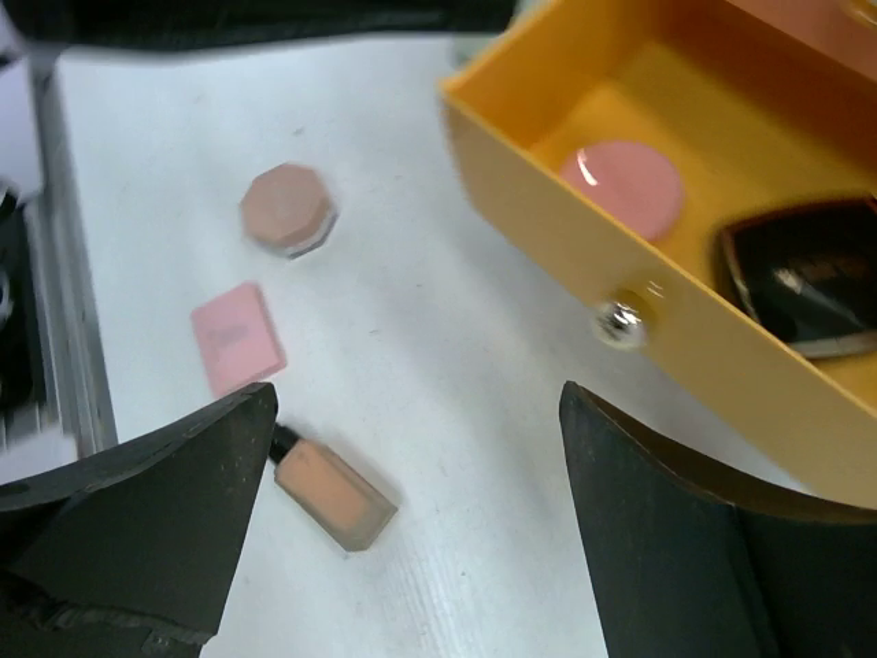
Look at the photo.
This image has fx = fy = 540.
[request] How long is a straight line from the fingertips to the black compact located at [799, 263]? I need it in metres.
[reply] 0.165 meters
[request] Question for the scene: gripper goes 0.07 meters ahead in its facing direction — is the drawer located at [765, 126] still beyond it? (yes/no)
[reply] yes
[request] The drawer located at [765, 126] - right of the hand or not? (yes/no)
[reply] yes
